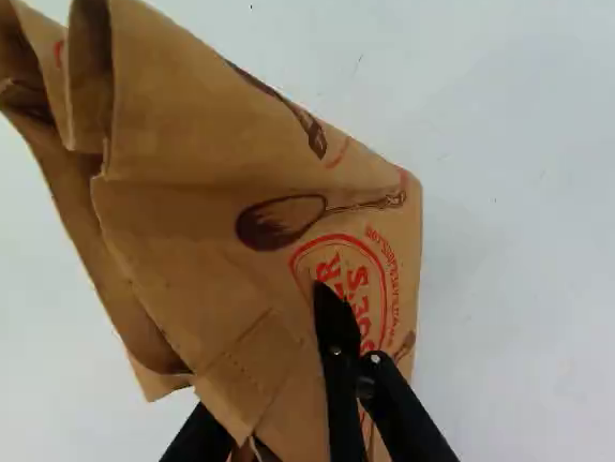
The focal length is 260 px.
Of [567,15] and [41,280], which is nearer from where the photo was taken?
[567,15]

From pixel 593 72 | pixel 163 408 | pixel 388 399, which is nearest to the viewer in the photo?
pixel 388 399

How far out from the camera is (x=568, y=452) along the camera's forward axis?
1.192ft

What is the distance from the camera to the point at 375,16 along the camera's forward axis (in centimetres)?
37.4

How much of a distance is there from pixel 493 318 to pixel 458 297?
0.062 m

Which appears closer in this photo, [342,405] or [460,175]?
[342,405]

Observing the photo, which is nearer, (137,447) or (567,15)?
(567,15)

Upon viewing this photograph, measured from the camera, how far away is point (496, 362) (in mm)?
372

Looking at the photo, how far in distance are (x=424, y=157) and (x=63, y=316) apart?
654 mm

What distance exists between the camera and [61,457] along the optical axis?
1.469 feet

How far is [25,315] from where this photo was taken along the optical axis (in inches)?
17.35

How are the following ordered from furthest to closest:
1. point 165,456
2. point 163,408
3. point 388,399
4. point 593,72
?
point 163,408 > point 593,72 > point 388,399 > point 165,456

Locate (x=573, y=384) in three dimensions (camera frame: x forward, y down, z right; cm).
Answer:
(36.1, 23.5, 41.0)

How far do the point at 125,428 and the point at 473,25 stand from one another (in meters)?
0.856

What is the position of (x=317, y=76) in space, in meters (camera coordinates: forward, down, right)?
(0.383, -0.221, 0.014)

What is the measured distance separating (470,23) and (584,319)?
459 mm

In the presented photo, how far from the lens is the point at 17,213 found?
0.433 m

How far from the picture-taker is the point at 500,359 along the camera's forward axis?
0.371 metres

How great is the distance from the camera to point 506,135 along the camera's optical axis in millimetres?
365

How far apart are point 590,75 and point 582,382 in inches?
17.72

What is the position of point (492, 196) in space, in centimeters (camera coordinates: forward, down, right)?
(36.8, -4.9, 26.5)

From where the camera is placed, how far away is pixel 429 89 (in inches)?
14.62
